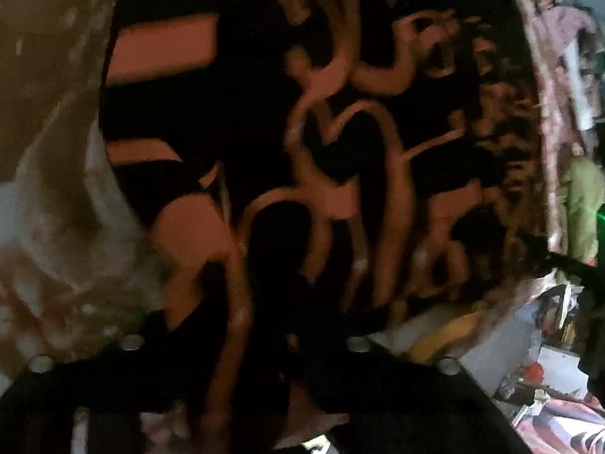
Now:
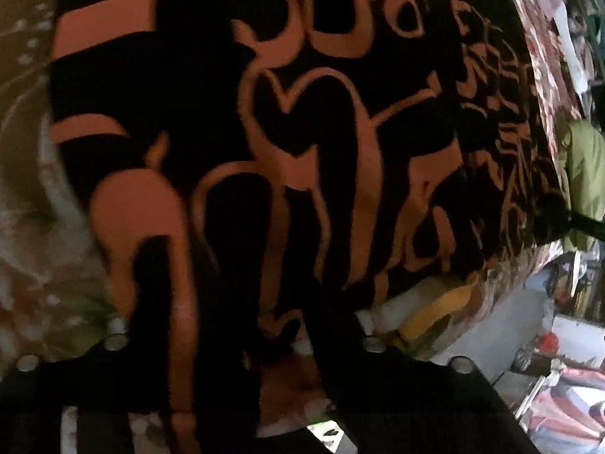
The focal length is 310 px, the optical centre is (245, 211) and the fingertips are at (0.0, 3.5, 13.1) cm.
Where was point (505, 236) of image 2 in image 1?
[506, 269]
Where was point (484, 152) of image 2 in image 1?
[496, 188]
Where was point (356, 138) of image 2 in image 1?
[388, 171]
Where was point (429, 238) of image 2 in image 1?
[441, 268]
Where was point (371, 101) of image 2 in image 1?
[405, 136]
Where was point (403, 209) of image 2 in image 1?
[424, 241]
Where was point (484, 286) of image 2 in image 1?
[485, 315]
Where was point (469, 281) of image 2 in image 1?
[473, 309]
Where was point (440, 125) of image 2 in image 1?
[464, 163]
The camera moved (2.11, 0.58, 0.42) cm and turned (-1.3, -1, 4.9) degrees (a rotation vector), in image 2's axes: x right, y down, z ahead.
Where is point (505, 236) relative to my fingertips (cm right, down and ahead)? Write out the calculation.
In image 1: (506, 269)
Lens distortion: too large to triangulate
Estimated depth ≈ 19.4 cm
Right of the camera ≈ 22.1 cm
Down from the camera ≈ 2.2 cm
From the fingertips = (right, down, depth) − fingertips = (22.1, 2.2, 19.4) − (0.0, 3.5, 13.1) = (22.1, -1.3, 6.3) cm
Between the fingers? no
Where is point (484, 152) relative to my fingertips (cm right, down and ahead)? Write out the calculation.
In image 1: (496, 188)
Lens distortion: too large to triangulate
Estimated depth ≈ 19.2 cm
Right of the camera ≈ 19.3 cm
Down from the camera ≈ -4.8 cm
From the fingertips = (right, down, depth) − fingertips = (19.3, -4.8, 19.2) − (0.0, 3.5, 13.1) = (19.3, -8.3, 6.1) cm
Between the fingers? no
